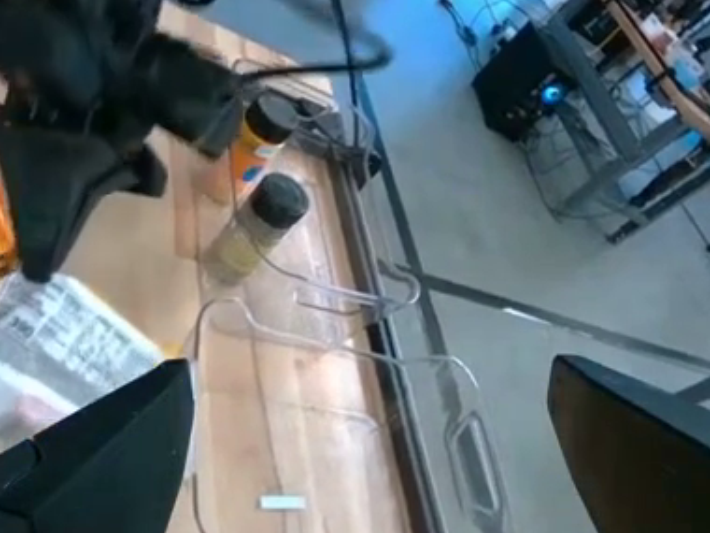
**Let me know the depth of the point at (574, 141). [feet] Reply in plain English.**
The point at (574, 141) sits about 11.4 ft away.

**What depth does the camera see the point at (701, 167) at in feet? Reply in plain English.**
It's 10.8 ft away.

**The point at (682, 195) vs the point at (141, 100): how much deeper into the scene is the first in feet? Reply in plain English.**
My estimate is 10.3 ft.

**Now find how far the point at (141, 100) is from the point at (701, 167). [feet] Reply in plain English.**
Just about 11.7 ft.

